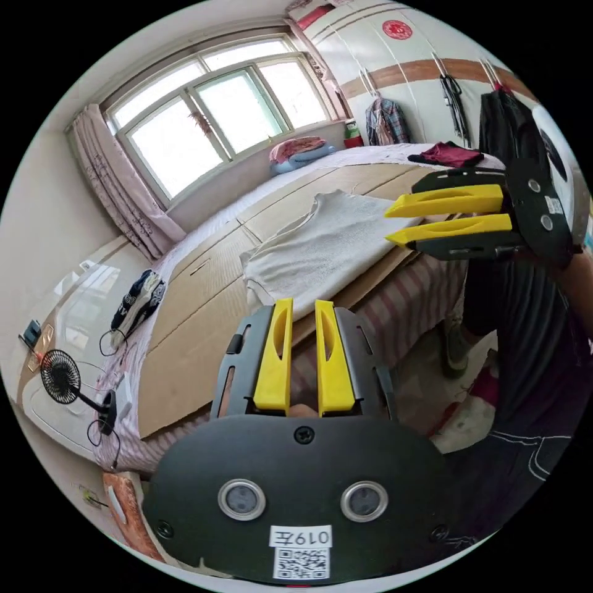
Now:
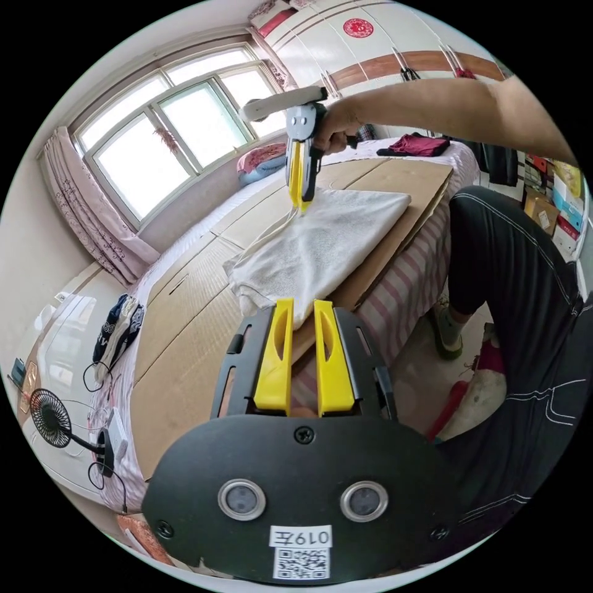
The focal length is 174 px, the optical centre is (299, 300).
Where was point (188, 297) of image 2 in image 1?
[206, 281]
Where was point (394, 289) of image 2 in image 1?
[391, 302]
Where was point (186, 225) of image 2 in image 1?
[215, 209]
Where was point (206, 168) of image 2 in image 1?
[239, 155]
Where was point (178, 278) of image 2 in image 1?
[200, 261]
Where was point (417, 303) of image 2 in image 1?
[420, 318]
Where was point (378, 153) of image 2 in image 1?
[409, 158]
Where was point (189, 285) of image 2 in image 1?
[209, 269]
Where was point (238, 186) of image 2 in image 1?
[269, 176]
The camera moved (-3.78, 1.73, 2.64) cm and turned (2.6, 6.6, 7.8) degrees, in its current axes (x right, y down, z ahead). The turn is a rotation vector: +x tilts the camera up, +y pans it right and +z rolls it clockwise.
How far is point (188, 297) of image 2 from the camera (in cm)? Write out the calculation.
Match in image 1: (206, 281)
Lens distortion: too large to triangulate
Depth ≈ 53.7 cm
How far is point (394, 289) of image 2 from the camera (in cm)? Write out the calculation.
Match in image 1: (391, 302)
Lens distortion: too large to triangulate
Depth ≈ 30.3 cm
